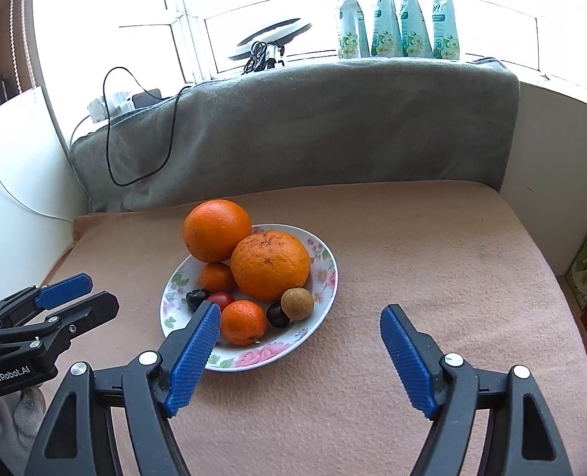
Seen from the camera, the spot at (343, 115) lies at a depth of 30 centimeters.
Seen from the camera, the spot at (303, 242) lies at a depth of 28 centimeters.
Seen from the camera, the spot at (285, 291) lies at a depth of 22 centimeters.
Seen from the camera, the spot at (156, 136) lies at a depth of 35 centimeters.
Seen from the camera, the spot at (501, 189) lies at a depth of 32 centimeters.
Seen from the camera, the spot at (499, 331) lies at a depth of 17 centimeters.
